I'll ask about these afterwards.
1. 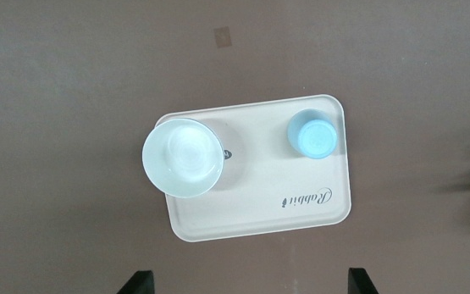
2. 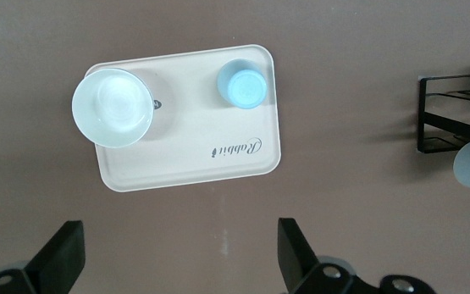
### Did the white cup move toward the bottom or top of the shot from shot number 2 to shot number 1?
bottom

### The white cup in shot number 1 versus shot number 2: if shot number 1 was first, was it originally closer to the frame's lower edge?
yes

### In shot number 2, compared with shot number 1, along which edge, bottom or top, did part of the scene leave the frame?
top

